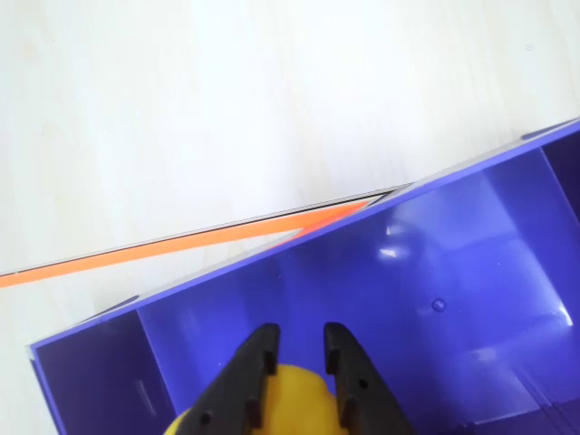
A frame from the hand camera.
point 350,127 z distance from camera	170 mm
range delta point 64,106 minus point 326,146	54 mm
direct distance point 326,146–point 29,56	243 mm
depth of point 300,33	182 mm
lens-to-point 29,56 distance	240 mm
